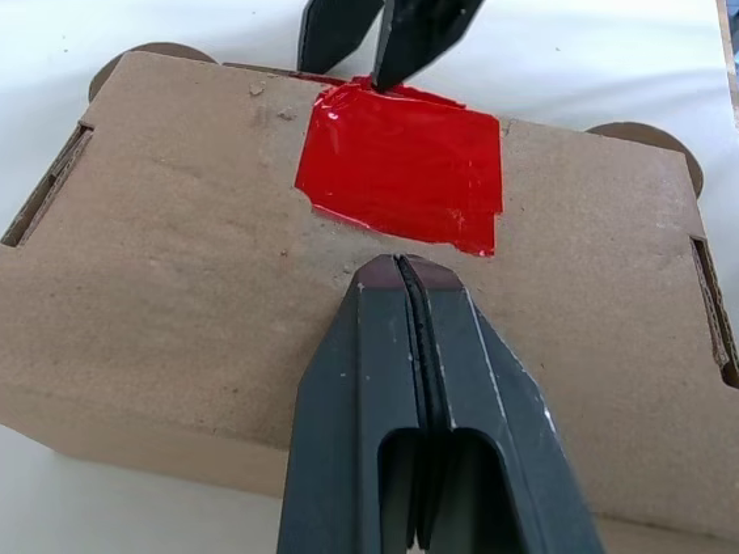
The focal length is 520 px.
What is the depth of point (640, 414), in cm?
9.2
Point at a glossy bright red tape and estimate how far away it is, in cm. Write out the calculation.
Position in the image: (404, 161)
Edges: (307, 138), (500, 185)
Span in pixels = sqrt((500 - 307)**2 + (185 - 138)**2) = 199 px
True span ~ 4.8 cm
Depth = focal length * true span / span in pixels = 520 * 4.8 / 199 = 12.5 cm
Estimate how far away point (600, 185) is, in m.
0.125
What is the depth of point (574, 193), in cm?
12.3
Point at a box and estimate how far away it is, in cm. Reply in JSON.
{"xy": [139, 328], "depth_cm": 9.3}
